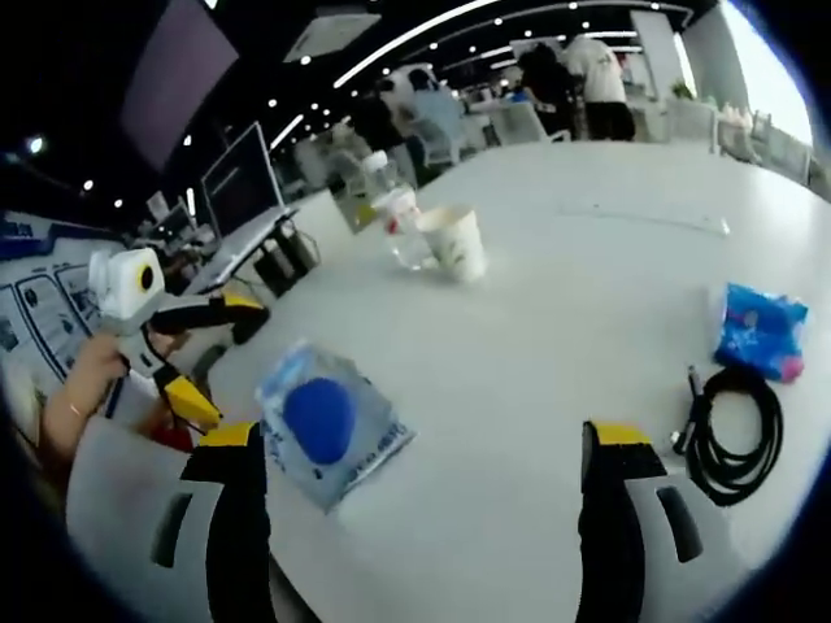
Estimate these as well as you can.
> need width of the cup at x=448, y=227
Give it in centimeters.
About 5.8 centimeters, judging by the image.
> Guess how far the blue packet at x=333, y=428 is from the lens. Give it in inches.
It's about 8.4 inches away.
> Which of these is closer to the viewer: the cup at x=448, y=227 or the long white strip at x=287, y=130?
the cup
